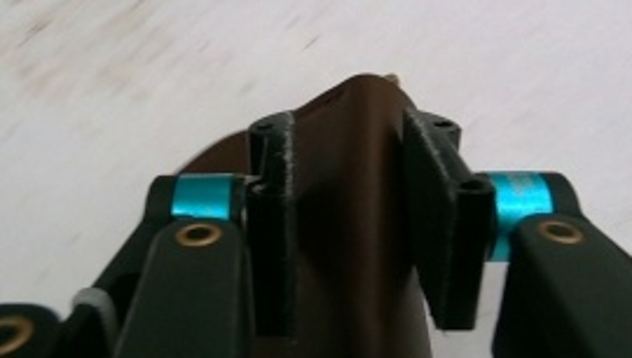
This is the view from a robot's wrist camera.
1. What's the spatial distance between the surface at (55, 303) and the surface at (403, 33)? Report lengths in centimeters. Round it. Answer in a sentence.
From the surface at (55, 303) to the surface at (403, 33) it is 16 centimeters.
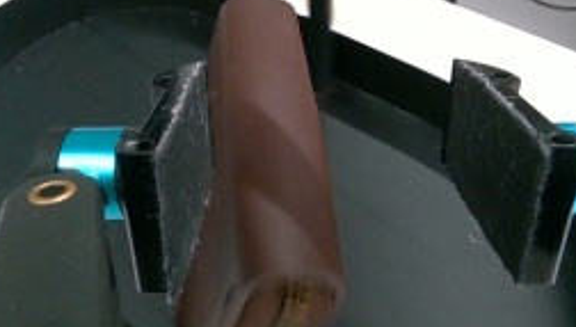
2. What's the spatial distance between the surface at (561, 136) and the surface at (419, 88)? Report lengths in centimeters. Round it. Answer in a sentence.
From the surface at (561, 136) to the surface at (419, 88) it is 13 centimeters.
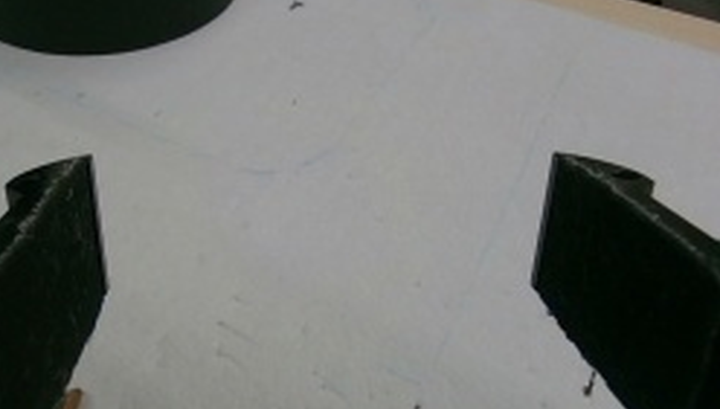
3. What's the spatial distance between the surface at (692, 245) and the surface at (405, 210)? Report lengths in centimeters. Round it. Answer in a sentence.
From the surface at (692, 245) to the surface at (405, 210) it is 16 centimeters.
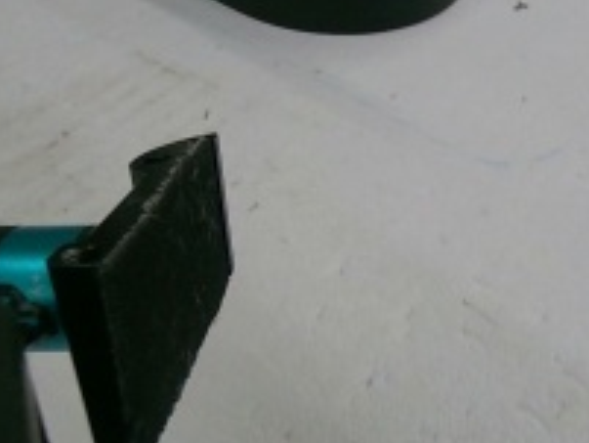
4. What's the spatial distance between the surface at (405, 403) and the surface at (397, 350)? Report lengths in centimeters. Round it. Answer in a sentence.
From the surface at (405, 403) to the surface at (397, 350) it is 2 centimeters.
